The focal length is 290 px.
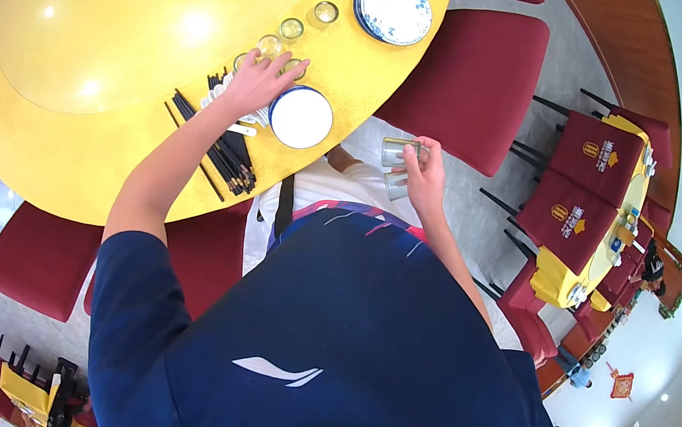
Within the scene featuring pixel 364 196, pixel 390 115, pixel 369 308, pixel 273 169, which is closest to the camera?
pixel 369 308

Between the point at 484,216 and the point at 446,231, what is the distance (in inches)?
68.33

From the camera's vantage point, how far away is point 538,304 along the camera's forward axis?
217.0 cm

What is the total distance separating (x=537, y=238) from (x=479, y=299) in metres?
1.36

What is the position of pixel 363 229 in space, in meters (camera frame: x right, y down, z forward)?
(0.030, 0.021, 0.385)

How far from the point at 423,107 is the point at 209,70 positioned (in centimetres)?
48.9

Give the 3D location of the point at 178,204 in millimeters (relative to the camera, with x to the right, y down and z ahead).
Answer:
(-381, -24, 596)

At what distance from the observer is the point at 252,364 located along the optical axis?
0.535 feet

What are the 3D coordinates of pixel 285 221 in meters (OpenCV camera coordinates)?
(-0.095, 0.013, 0.481)

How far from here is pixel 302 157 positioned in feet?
2.06

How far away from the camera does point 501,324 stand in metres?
3.12

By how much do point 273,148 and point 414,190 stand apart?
32.8cm

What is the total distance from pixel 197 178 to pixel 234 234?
32.1cm

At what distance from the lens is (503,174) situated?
1.80 meters

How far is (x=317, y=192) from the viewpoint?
0.57m

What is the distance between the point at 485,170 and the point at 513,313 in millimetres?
1911

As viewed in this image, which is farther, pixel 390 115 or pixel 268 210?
pixel 390 115

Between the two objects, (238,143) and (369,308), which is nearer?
(369,308)

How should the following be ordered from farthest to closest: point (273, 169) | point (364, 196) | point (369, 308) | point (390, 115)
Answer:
1. point (390, 115)
2. point (273, 169)
3. point (364, 196)
4. point (369, 308)

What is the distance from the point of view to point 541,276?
5.484ft

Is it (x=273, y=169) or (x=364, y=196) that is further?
(x=273, y=169)

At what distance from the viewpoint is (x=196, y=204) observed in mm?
614

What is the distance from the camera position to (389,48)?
0.55m
